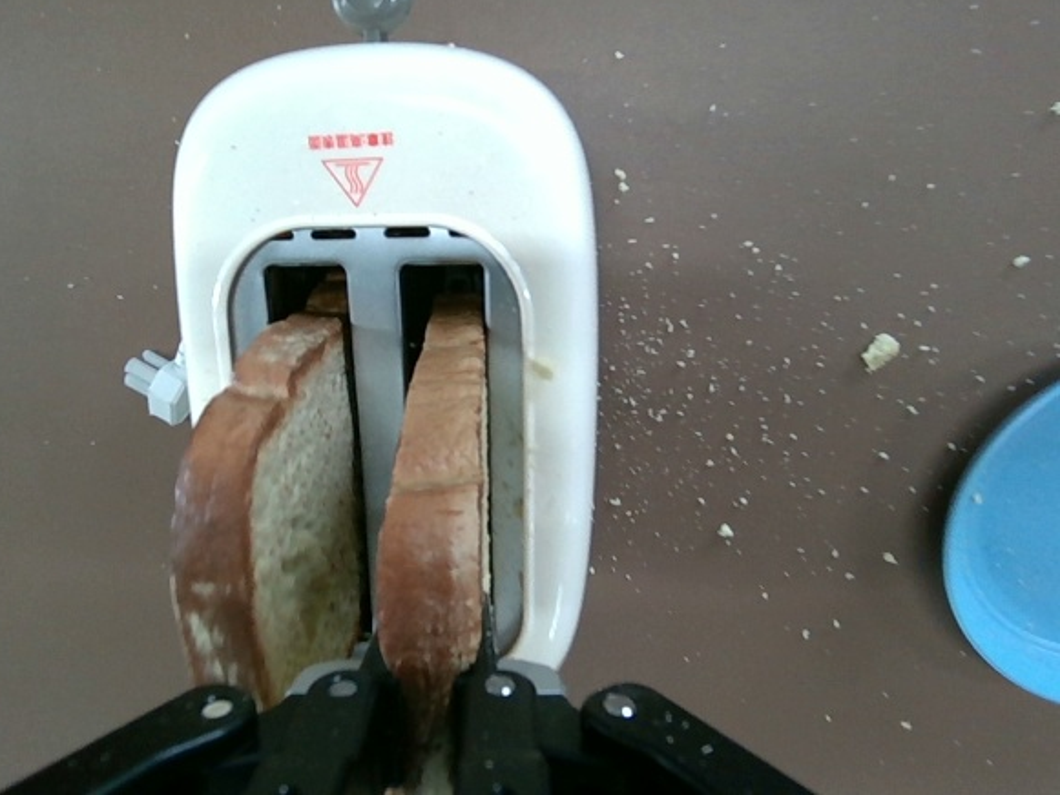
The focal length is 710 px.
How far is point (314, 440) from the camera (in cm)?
19.2
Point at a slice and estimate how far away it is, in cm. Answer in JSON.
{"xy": [433, 538], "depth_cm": 12.1}
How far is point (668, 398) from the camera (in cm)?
37.1
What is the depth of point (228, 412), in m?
0.166
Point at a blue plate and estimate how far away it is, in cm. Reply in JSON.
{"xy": [1000, 549], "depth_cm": 36.6}
